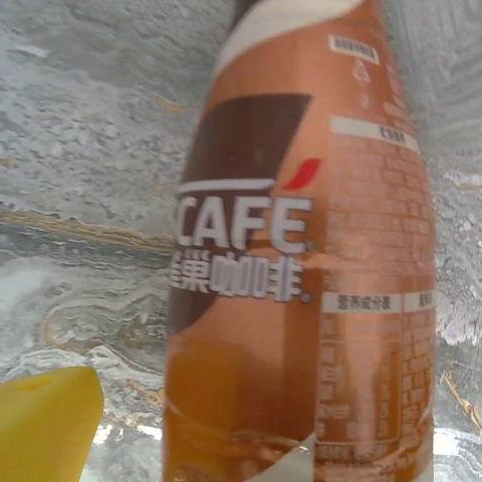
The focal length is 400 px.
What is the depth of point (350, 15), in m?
0.078
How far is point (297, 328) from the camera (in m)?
0.065
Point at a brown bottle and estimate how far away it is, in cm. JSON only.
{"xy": [299, 381], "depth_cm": 6.5}
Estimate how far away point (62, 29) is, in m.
0.109
